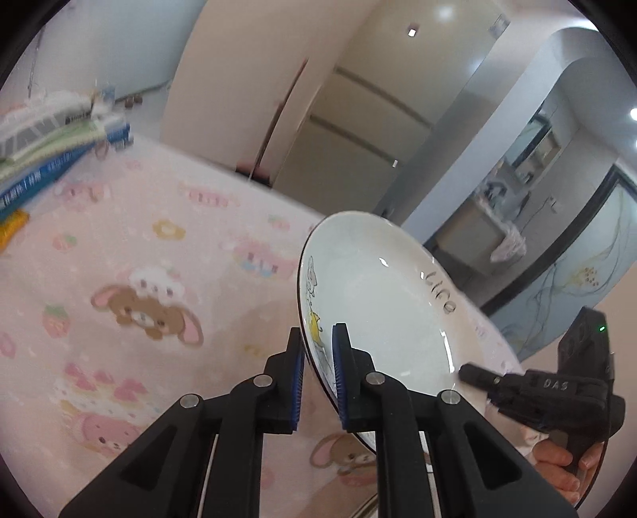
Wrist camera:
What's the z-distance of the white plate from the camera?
Depth: 192 mm.

